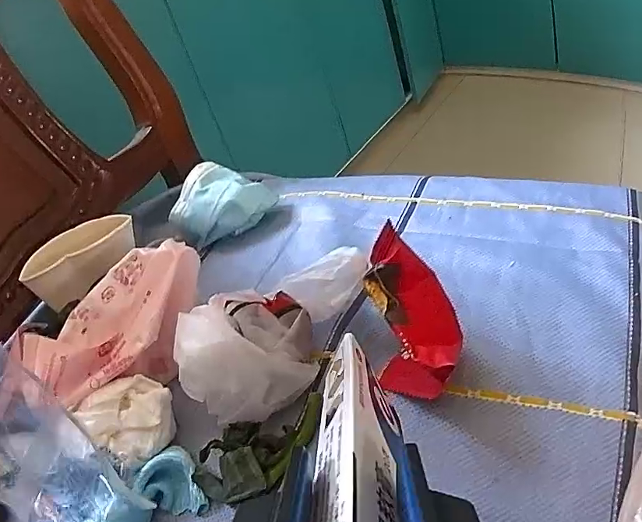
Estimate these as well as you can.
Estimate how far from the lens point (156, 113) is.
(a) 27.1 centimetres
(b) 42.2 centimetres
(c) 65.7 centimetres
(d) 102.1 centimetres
(b) 42.2 centimetres
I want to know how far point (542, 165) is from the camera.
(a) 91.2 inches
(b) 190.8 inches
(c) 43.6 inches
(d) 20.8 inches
(c) 43.6 inches
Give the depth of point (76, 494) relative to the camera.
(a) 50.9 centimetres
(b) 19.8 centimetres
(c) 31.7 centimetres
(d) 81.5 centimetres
(b) 19.8 centimetres
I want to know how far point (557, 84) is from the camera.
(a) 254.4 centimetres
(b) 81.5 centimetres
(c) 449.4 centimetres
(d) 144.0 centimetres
(d) 144.0 centimetres
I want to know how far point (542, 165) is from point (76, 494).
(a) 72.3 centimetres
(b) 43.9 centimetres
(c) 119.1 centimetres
(c) 119.1 centimetres
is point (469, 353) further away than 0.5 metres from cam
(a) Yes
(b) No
(b) No
